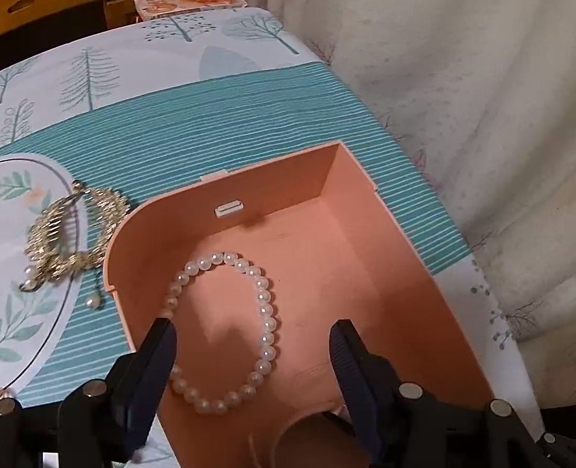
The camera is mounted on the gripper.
Q: Relative to the camera, is point <262, 75> nearer than point <242, 241>?
A: no
Q: Could you work out the distance between point <47, 149> and point <196, 18>? Use centimeters. Round it.
A: The distance is about 26 centimeters.
Q: For this image, determine the depth of point <348, 294>. Use centimeters. Round it.
A: Estimated at 17 centimeters.
Q: What's the depth to point <6, 158>? Use centimeters. Round it.
A: Estimated at 19 centimeters.
Q: what is distance between point <242, 241> and point <6, 158>
Use centimeters. Round it.
A: Around 22 centimeters, point to point.
